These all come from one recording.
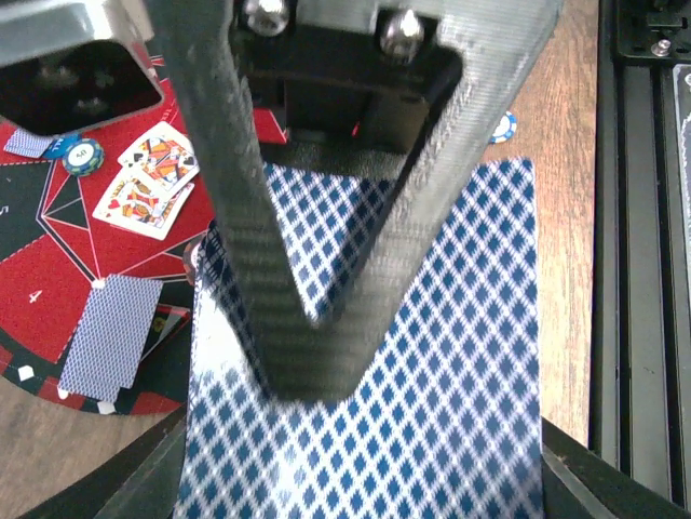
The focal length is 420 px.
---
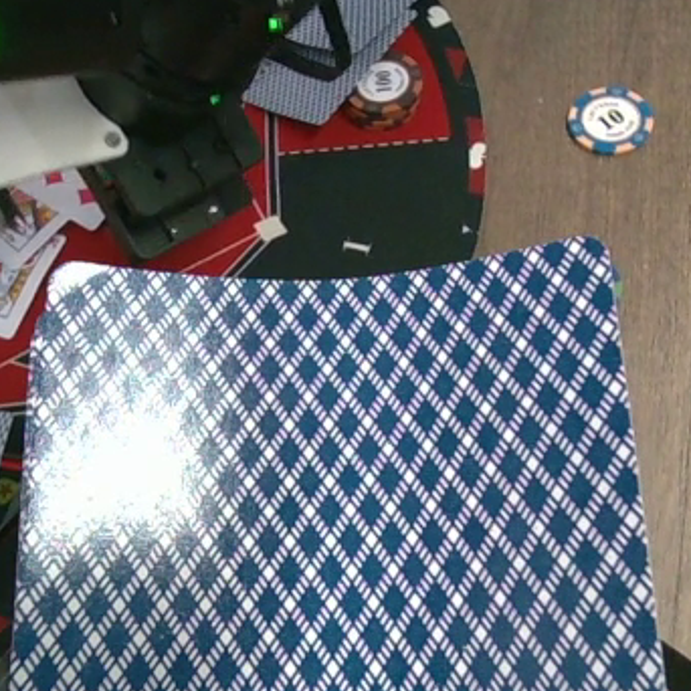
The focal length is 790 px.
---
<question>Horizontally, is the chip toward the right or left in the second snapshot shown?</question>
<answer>right</answer>
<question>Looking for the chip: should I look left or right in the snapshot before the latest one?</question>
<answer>left</answer>
